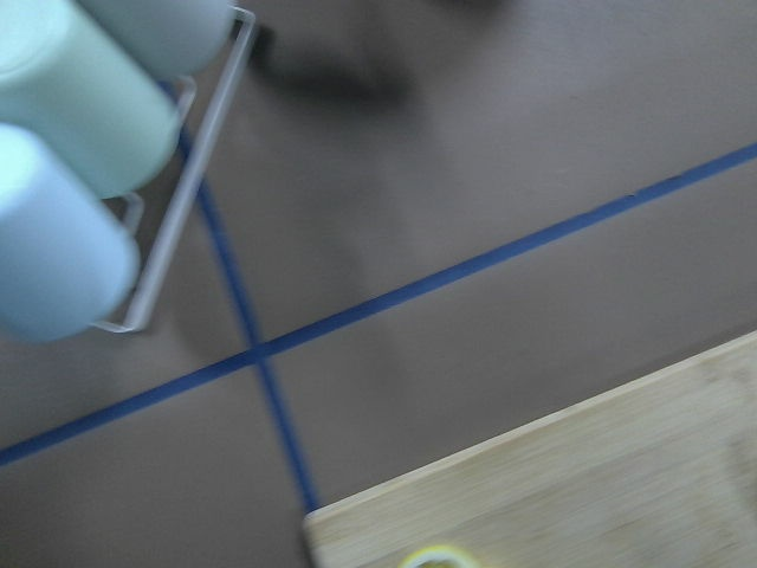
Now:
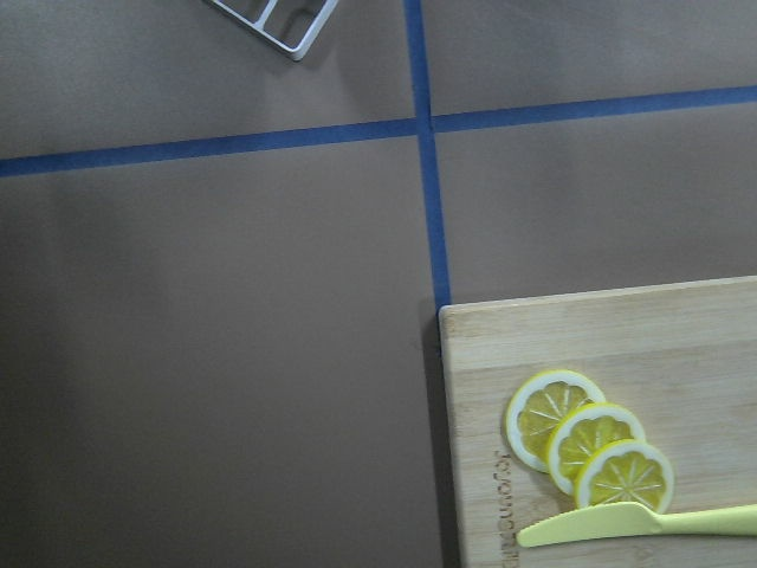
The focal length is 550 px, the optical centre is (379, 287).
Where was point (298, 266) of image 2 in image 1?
[176, 510]
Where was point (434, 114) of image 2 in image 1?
[267, 340]
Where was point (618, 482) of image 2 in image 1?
out of view
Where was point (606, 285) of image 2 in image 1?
[454, 450]
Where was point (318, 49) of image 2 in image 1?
[156, 317]
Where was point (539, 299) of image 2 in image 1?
[392, 485]
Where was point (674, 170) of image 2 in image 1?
[483, 330]
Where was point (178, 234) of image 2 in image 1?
[66, 510]
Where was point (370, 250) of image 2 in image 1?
[236, 477]
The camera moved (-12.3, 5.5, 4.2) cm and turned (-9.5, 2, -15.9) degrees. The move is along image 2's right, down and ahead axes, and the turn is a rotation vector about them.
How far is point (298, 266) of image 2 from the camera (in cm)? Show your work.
Match in image 1: (176, 510)
Lens distortion: small
With the camera's turn undone = (176, 510) rotated by (9.5, -2, 15.9) degrees = (123, 350)
Parallax in x = 123 - 298 = -175 px
Pixels from centre = 123 - 379 = -256 px
Depth = (focal length * move right - pixels from centre * move ahead) / parallax = (550 * (-12.3) - (-256) * 4.2) / (-175) = (-6765 - (-1075.2)) / (-175) = -5689.8 / (-175) = 32.5 cm
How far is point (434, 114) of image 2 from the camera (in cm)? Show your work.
Match in image 1: (267, 340)
Lens distortion: small
With the camera's turn undone = (267, 340) rotated by (9.5, -2, 15.9) degrees = (249, 214)
Parallax in x = 249 - 434 = -185 px
Pixels from centre = 249 - 379 = -130 px
Depth = (focal length * move right - pixels from centre * move ahead) / parallax = (550 * (-12.3) - (-130) * 4.2) / (-185) = (-6765 - (-546)) / (-185) = -6219 / (-185) = 33.6 cm
